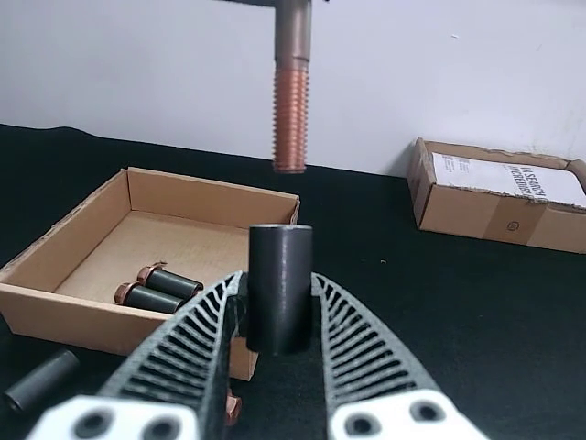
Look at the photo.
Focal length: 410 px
- Work out how far the sleeve near <280, 247> is from the camera's viewpoint.
(A) 49.0 cm
(B) 24.2 cm
(C) 12.0 cm
- C
- Can I get the width of the sleeve near <280, 247> in centimeters?
- 1.9 cm
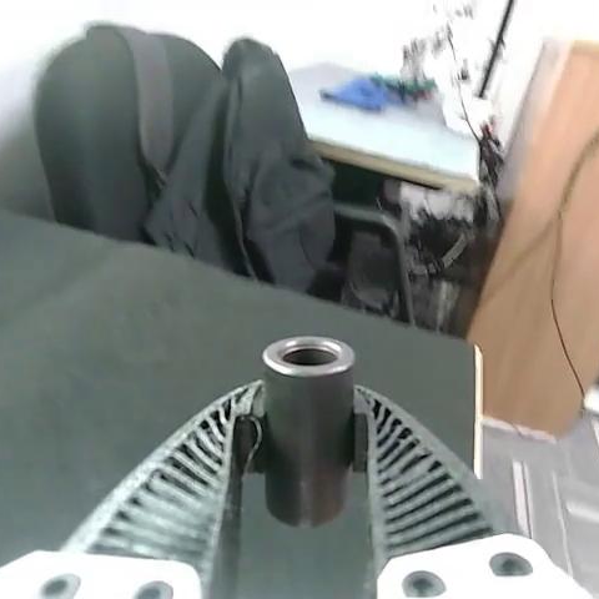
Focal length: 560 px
- Work out how far the dark grey sleeve near <307, 424> is from the camera's viewpoint.
(A) 40.2 cm
(B) 21.6 cm
(C) 11.6 cm
- C
- Can I get the width of the dark grey sleeve near <307, 424> in centimeters?
- 1.9 cm
